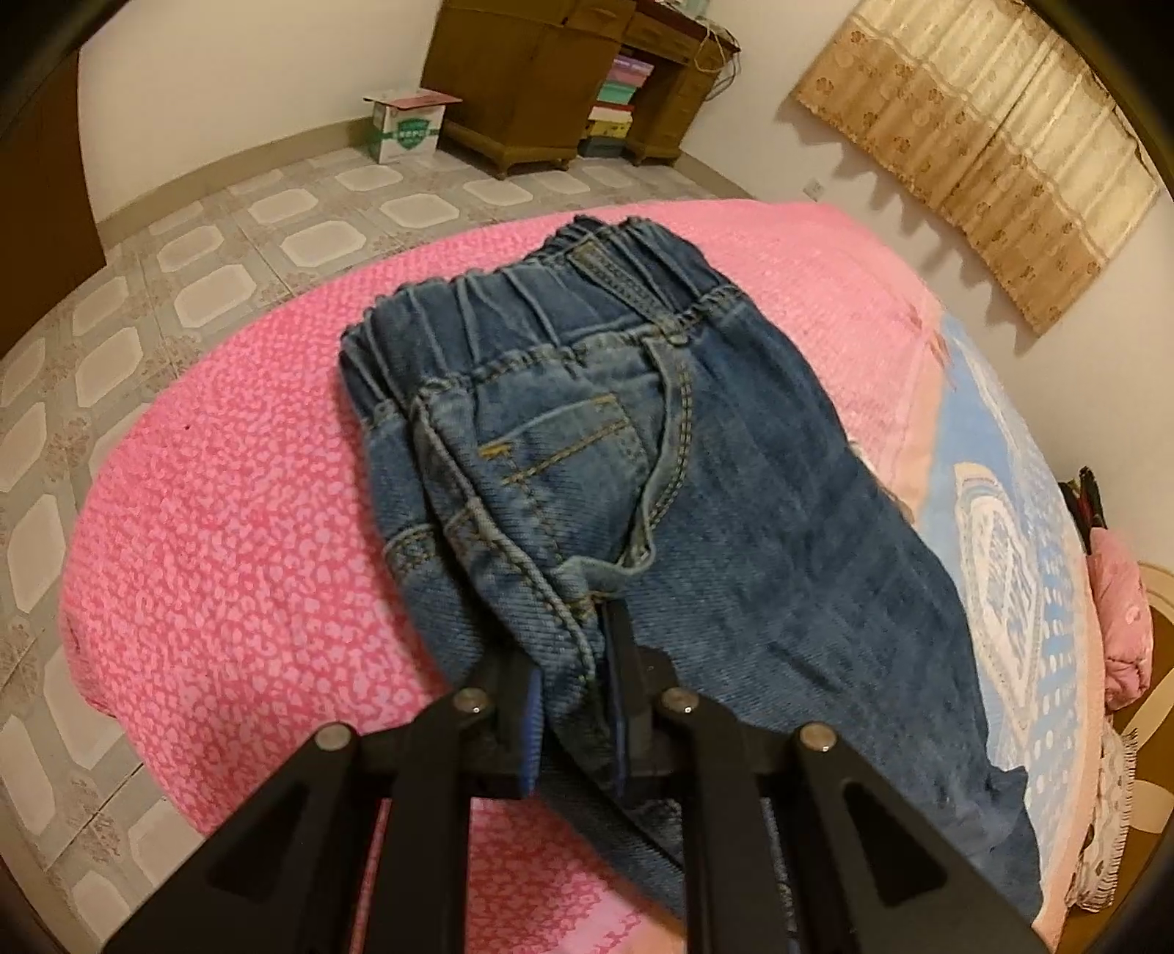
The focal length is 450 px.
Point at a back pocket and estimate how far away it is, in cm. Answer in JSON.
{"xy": [569, 475], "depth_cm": 11.9}
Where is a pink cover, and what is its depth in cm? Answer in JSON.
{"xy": [234, 614], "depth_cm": 10.9}
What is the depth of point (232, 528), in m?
0.121
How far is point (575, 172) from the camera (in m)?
1.361
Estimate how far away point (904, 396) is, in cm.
33.5
